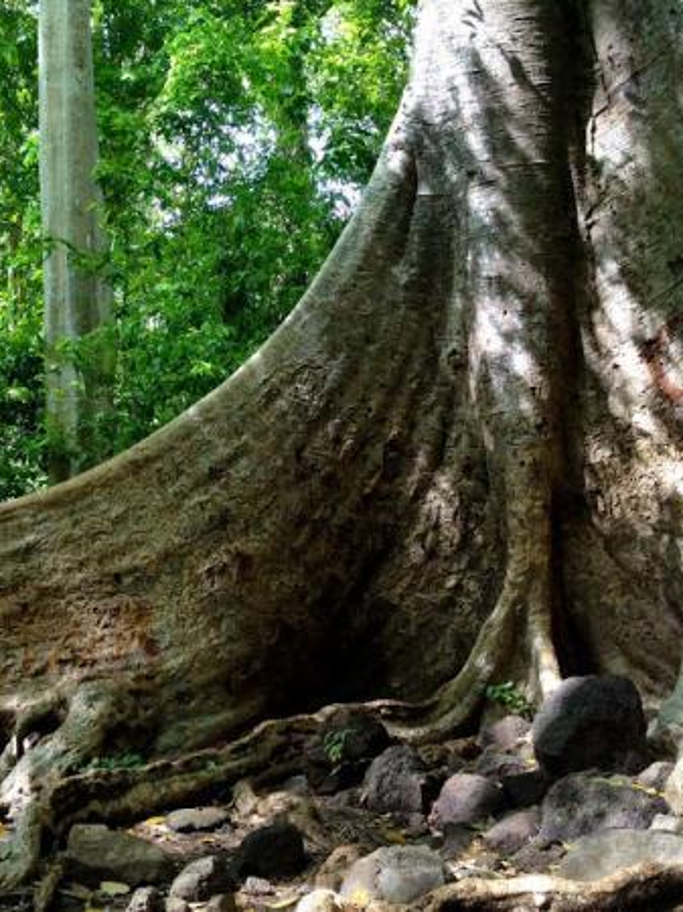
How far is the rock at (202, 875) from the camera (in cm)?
291.0
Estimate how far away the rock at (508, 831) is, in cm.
318.4
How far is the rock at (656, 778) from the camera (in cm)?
328.5
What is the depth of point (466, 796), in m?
3.44
